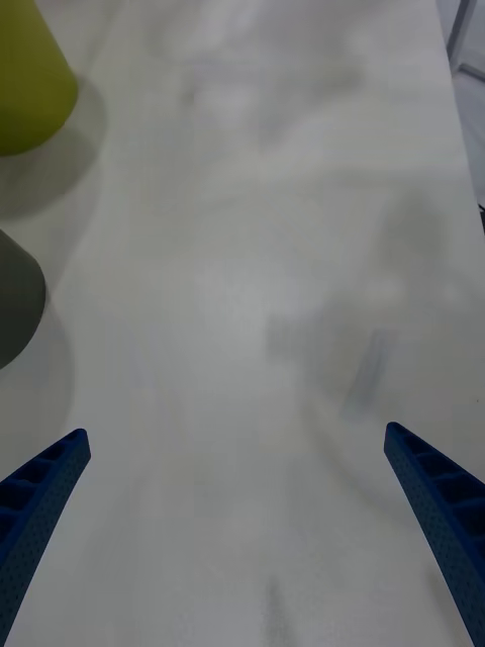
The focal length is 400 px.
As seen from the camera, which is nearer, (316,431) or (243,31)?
(316,431)

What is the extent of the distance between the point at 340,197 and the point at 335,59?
0.183m

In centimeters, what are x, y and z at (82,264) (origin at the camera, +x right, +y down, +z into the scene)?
(-17.1, -6.6, 42.8)

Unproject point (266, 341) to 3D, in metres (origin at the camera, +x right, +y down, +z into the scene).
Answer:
(0.023, 0.014, 0.356)

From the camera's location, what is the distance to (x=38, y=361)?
0.405 metres

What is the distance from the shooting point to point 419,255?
0.354m

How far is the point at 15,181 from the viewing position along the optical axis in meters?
0.495

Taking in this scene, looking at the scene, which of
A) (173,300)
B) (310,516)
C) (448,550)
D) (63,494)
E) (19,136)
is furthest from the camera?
(19,136)

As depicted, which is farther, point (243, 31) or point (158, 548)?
point (243, 31)

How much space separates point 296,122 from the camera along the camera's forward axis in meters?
0.428

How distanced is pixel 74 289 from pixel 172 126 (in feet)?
0.728

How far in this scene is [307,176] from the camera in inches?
15.95

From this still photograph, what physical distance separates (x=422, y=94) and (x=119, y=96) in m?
0.358

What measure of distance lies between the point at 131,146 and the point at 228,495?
0.399m

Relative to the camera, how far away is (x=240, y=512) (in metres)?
0.315

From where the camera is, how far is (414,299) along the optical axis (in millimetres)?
343

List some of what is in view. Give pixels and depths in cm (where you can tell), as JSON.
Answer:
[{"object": "gray bin", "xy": [13, 297]}, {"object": "green bin", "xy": [28, 87], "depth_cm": 43.9}]

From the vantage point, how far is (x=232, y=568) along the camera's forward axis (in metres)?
0.304
